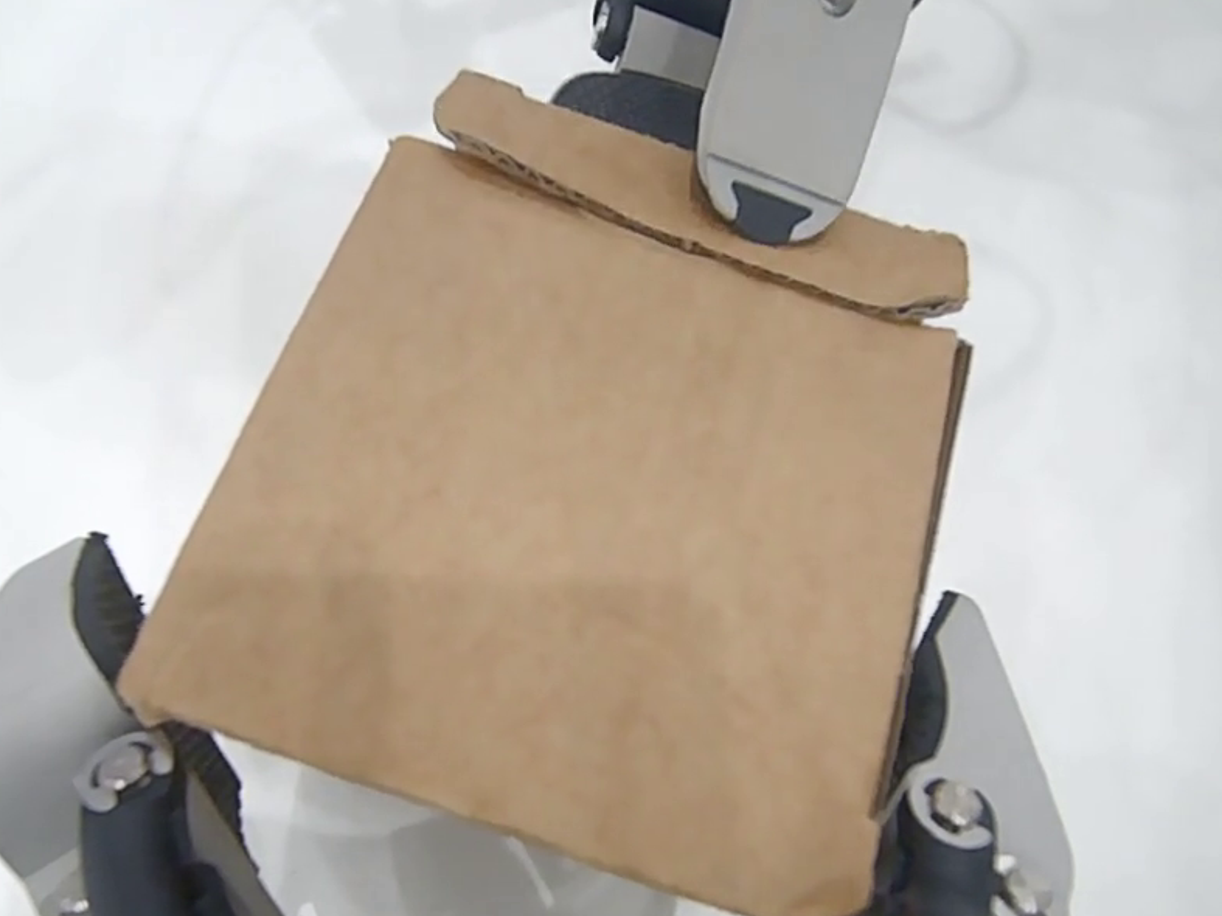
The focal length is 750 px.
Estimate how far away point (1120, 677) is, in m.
0.17
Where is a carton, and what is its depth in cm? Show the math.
Location: (567, 510)
Opposite edges: (249, 417), (909, 638)
Size in the image = sqrt((909 - 249)^2 + (638 - 417)^2) = 696 px
Physical size: about 8.4 cm
Depth = focal length * physical size / size in the image = 750 * 8.4 / 696 = 9.1 cm
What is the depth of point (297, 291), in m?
0.18
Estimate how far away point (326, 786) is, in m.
0.15
